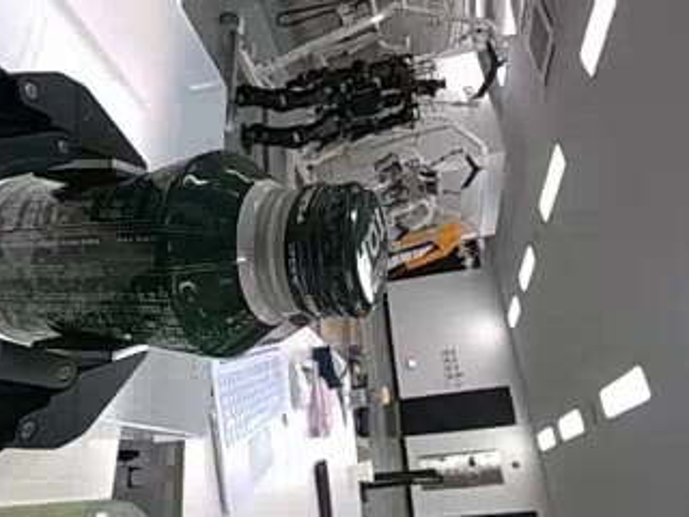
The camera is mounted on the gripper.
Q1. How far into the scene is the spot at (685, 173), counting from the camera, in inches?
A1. 112.9 inches, roughly.

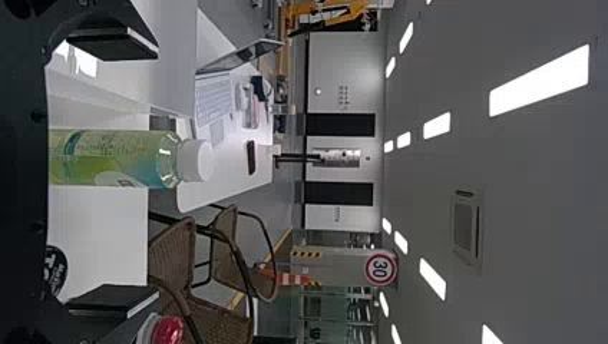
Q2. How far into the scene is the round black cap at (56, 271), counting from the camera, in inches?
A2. 7.4 inches, roughly.

